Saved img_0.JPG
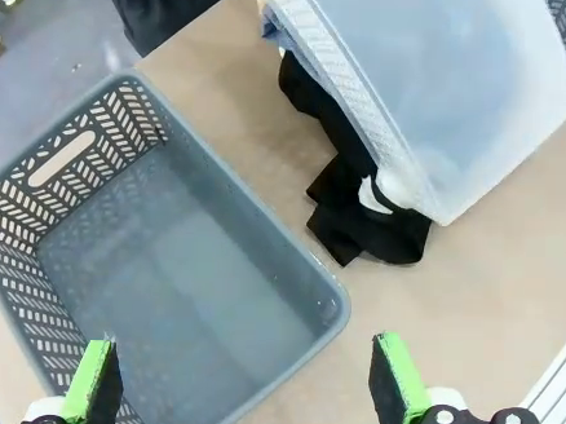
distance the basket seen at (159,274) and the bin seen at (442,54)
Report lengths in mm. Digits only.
334
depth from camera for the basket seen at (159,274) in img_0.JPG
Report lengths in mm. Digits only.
461
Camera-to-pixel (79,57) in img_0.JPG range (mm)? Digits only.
1702
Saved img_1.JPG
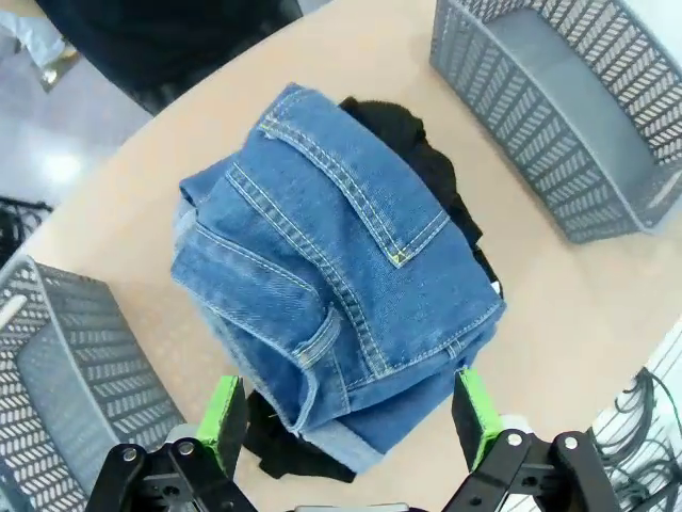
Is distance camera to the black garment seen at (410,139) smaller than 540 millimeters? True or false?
True.
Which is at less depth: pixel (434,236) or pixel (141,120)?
pixel (434,236)
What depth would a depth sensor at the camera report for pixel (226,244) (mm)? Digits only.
231
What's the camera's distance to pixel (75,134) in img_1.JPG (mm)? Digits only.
1370
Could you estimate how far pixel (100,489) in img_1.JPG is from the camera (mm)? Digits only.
72
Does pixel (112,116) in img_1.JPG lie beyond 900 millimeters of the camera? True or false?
True.
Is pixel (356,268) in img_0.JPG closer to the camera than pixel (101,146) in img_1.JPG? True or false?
True.
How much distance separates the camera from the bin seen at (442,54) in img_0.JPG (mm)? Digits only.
329
